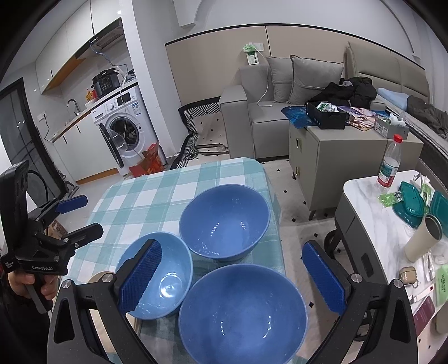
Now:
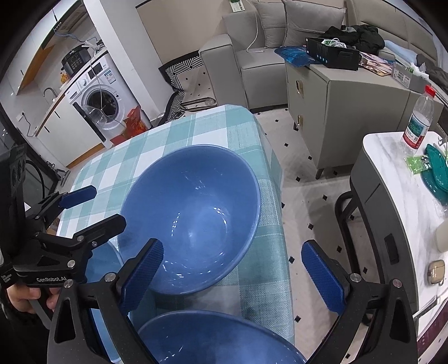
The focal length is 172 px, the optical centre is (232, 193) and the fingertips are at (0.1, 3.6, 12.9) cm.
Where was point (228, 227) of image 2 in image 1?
[248, 235]
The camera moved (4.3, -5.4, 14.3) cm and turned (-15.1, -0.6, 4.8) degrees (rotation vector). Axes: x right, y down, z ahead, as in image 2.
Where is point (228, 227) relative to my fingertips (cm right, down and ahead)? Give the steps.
Match in image 1: (248, 235)
Lens distortion: small
Corrected for the turn = (248, 235) rotated by (15.1, 0.6, -4.8) degrees = (251, 187)
Shift in y = 187 - 227 = -40 px
Pixels from centre = 187 - 193 = -6 px
Depth = (focal length * move down - pixels from centre * move ahead) / shift = (172 * (-5.4) - (-6) * 14.3) / (-40) = (-928.8 - (-85.8)) / (-40) = -843 / (-40) = 21.1 cm
Right of the camera = (x - centre x) * depth / focal length = (228 - 232) * 21.1 / 172 = -0.5 cm
Down from the camera = (y - centre y) * depth / focal length = (227 - 193) * 21.1 / 172 = 4.2 cm
From the fingertips = (right, down, depth) - fingertips = (-0.5, 4.2, 21.1) - (0.1, 3.6, 12.9) = (-0.6, 0.6, 8.2) cm
Between the fingers? no
